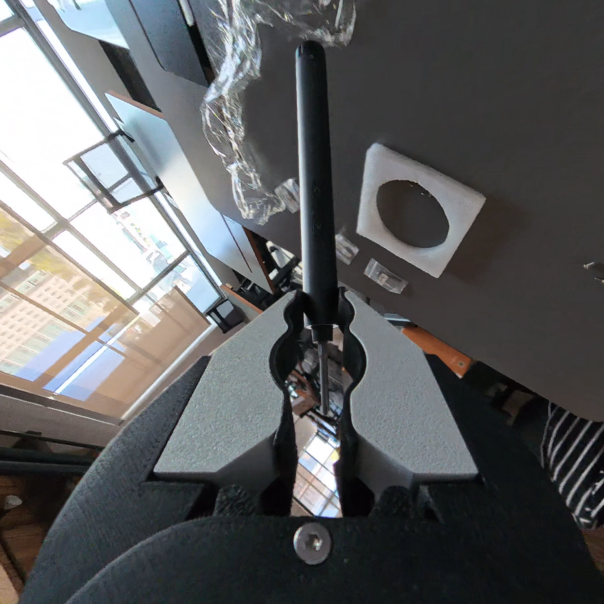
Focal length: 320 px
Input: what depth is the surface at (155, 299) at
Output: 4.450 m
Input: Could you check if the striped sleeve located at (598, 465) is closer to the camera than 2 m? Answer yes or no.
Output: yes
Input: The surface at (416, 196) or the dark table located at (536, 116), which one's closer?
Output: the dark table located at (536, 116)
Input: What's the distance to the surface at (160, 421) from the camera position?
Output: 0.076 m
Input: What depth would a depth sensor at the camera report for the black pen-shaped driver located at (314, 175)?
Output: 0.155 m
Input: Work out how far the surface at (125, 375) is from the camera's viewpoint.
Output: 4.429 m
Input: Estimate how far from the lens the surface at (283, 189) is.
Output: 0.469 m
